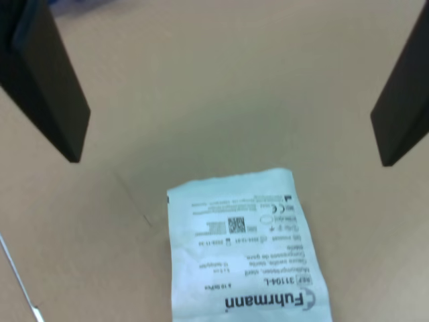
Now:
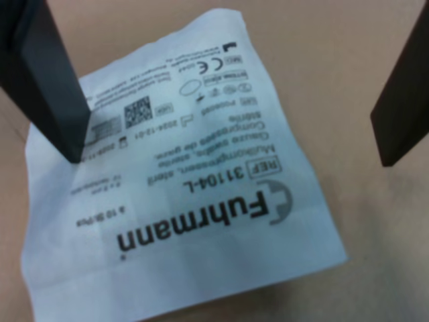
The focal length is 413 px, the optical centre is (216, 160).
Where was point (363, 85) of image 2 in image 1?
[363, 205]
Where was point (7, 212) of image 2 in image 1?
[147, 272]
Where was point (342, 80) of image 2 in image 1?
[349, 200]
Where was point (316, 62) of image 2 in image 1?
[334, 184]
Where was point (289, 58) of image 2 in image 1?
[316, 179]
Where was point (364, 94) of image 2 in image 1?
[362, 212]
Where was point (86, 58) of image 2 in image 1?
[187, 168]
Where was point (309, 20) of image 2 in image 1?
[332, 150]
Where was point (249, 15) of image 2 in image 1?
[292, 142]
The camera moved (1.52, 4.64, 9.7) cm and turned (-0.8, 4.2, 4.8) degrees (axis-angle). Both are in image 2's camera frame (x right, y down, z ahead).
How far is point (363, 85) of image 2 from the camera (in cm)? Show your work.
In image 1: (363, 205)
Lens distortion: small
Without the rotation = (363, 205) rotated by (0.8, -4.2, -4.8) degrees = (332, 187)
Parallax in y = 187 - 85 = 102 px
Pixels from centre = 187 - 160 = 27 px
Depth = (focal length * move down - pixels from centre * move ahead) / parallax = (413 * 4.64 - 27 * 9.7) / 102 = (1916.32 - 261.9) / 102 = 1654.42 / 102 = 16.2 cm
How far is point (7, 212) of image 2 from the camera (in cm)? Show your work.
In image 1: (147, 272)
Lens distortion: small
Without the rotation = (147, 272) rotated by (0.8, -4.2, -4.8) degrees = (125, 274)
Parallax in x = 125 - 7 = 118 px
Pixels from centre = 125 - 216 = -91 px
Depth = (focal length * move right - pixels from centre * move ahead) / parallax = (413 * 1.52 - (-91) * 9.7) / 118 = (627.76 - (-882.7)) / 118 = 1510.46 / 118 = 12.8 cm
